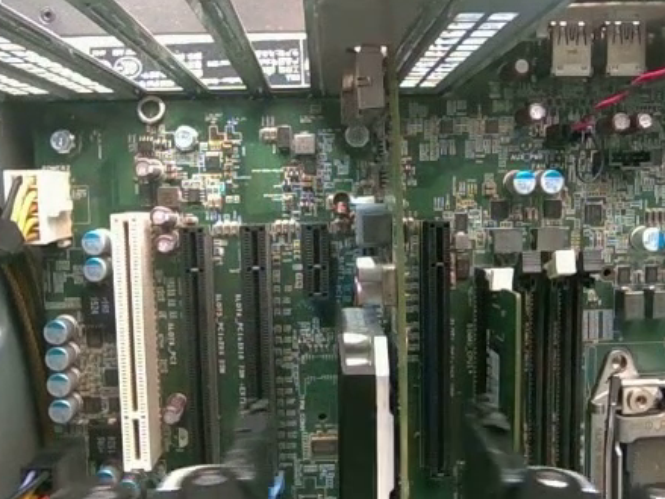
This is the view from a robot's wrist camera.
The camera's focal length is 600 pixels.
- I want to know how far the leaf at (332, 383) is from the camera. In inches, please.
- leaf not visible
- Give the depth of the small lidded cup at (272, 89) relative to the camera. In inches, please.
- not found
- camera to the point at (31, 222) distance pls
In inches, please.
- 7.0 inches
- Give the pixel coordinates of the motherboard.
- (583, 173)
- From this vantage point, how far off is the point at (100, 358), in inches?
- 8.2 inches
